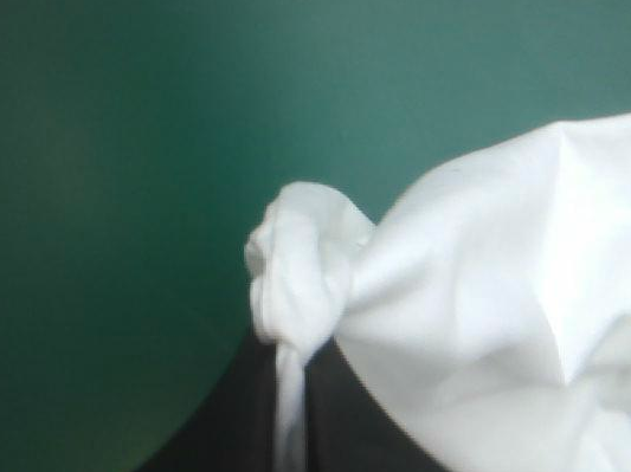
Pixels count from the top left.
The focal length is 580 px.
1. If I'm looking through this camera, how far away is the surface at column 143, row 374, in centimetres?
27.1
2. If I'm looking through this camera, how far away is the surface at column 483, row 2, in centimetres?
27.4
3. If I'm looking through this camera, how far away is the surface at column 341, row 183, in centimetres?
27.0
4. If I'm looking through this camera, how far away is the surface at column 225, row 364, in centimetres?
26.6
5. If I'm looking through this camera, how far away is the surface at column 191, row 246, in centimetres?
27.7
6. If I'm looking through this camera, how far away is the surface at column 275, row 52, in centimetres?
28.5
